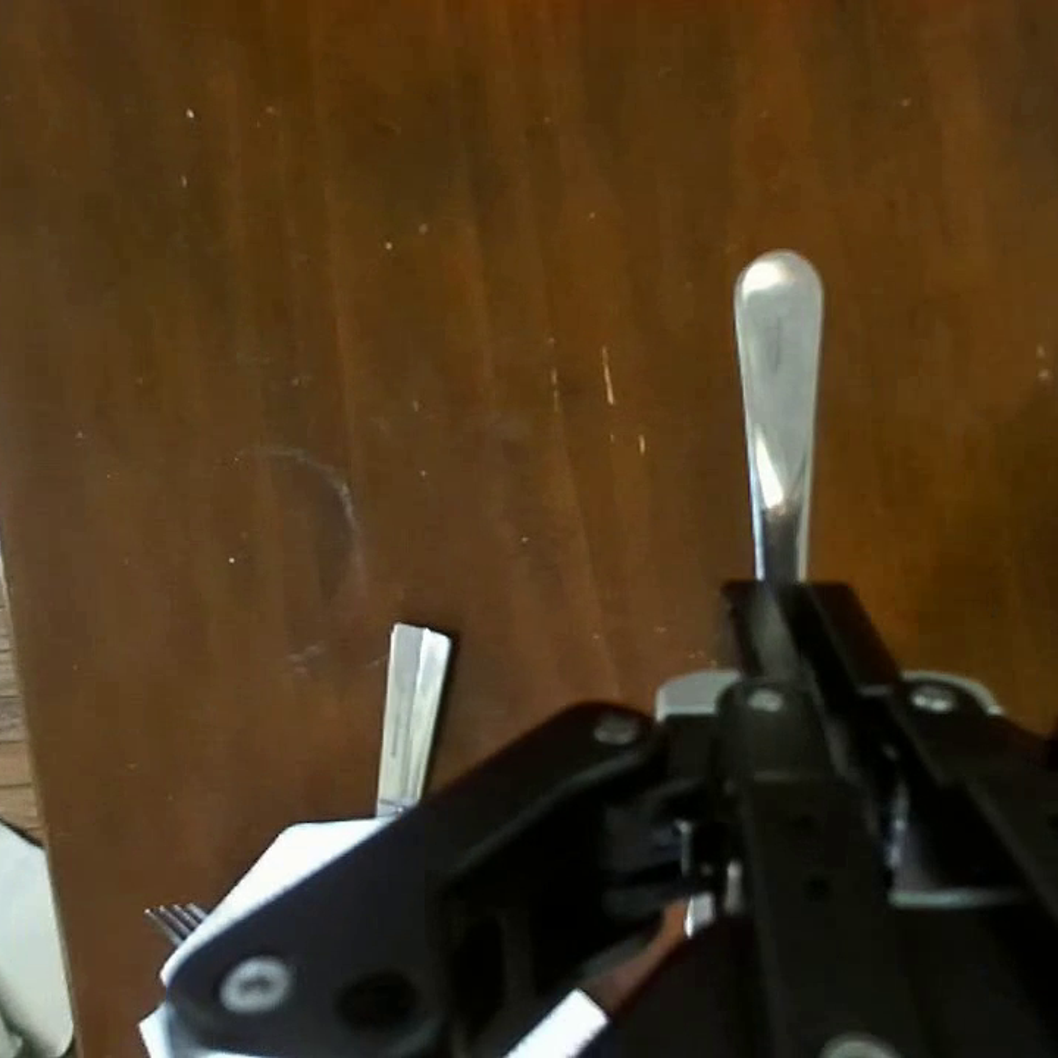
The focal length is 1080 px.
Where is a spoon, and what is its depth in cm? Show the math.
Position in the image: (779, 368)
Opposite edges: (744, 417), (816, 417)
Size in pixels = 816 - 744 = 72 px
Real size ≈ 1.1 cm
Depth = focal length × real size / size in pixels = 1080 × 1.1 / 72 = 16.5 cm
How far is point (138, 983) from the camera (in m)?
0.358
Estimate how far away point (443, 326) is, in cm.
31.1
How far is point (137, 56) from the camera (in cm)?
33.6
